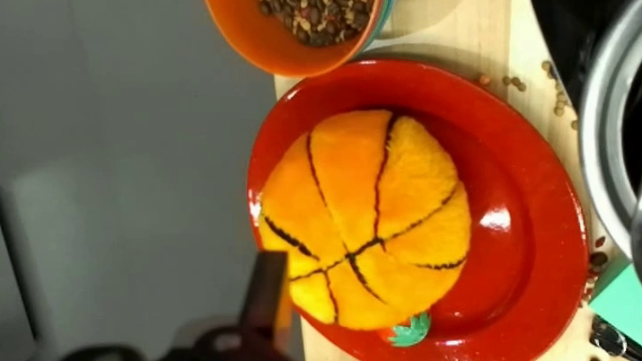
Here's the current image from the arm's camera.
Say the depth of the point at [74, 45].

approximately 2.03 m

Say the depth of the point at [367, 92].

approximately 0.44 m

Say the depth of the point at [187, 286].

approximately 2.25 m

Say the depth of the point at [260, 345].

approximately 0.11 m

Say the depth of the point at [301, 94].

approximately 0.47 m

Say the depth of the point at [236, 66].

approximately 1.78 m

